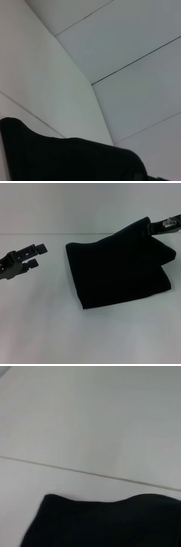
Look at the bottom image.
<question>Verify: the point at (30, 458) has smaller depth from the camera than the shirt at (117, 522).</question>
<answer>no</answer>
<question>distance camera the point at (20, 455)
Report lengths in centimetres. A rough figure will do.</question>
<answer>It's 51cm away.</answer>
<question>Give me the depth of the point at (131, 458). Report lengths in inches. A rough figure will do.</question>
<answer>17in or so.</answer>
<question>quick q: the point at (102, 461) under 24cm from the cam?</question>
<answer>no</answer>
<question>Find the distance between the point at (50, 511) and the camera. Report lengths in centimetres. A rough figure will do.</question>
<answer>Close to 39cm.</answer>
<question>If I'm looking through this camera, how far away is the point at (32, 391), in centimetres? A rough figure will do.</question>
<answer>That's 70cm.</answer>
